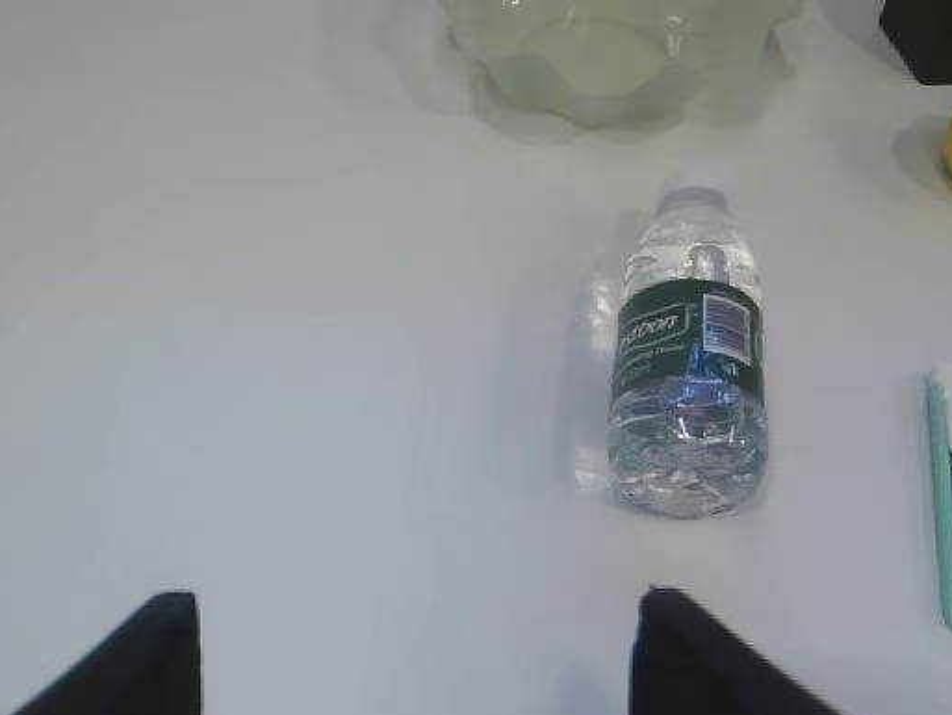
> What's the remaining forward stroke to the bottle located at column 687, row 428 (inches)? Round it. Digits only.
8
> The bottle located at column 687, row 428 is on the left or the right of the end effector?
right
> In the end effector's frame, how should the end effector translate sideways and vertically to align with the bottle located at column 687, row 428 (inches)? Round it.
right 4 and down 2
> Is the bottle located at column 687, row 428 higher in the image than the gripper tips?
yes
